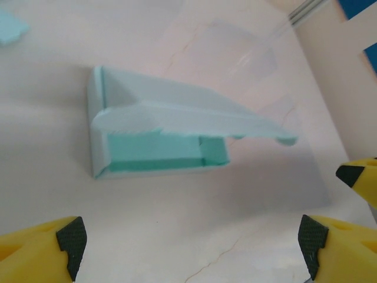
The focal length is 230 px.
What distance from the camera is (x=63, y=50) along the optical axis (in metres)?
0.256

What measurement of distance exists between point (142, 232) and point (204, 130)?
0.130 meters

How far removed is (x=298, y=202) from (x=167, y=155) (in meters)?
0.276

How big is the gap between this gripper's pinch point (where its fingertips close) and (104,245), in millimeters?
152

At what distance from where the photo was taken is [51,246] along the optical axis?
2.89 inches

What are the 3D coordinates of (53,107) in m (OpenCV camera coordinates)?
(-0.134, -0.033, 0.227)

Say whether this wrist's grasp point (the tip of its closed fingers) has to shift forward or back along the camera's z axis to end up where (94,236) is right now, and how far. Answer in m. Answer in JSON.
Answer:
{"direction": "forward", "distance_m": 0.114}

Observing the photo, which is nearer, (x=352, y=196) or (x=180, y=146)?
(x=180, y=146)

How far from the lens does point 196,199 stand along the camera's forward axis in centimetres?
28.8

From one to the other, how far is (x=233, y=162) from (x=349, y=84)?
594mm

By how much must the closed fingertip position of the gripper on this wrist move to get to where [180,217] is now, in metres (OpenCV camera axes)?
(-0.012, 0.052, 0.171)

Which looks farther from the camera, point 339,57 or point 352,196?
point 339,57

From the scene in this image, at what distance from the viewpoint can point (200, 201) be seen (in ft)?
0.948

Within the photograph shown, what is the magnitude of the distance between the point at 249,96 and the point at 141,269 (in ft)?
1.154

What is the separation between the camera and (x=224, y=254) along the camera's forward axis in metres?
0.282

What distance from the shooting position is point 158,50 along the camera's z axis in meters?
0.346

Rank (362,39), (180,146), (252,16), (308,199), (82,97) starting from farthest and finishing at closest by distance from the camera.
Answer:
(362,39) > (252,16) > (308,199) > (180,146) > (82,97)

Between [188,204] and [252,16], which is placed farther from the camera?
[252,16]

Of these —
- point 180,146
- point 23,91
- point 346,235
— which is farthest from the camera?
point 180,146

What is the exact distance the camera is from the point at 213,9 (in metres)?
0.494

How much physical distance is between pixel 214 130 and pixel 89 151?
13.2 cm

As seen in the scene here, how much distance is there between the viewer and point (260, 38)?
0.586 m

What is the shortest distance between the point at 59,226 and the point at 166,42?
0.337 m

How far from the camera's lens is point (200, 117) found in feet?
0.626

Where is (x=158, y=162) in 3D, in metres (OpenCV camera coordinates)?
(-0.035, 0.024, 0.274)

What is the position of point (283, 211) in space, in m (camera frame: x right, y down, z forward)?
(0.157, 0.116, 0.379)

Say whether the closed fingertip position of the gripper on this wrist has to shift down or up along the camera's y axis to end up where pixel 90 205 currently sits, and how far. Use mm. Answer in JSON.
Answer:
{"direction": "down", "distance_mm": 25}
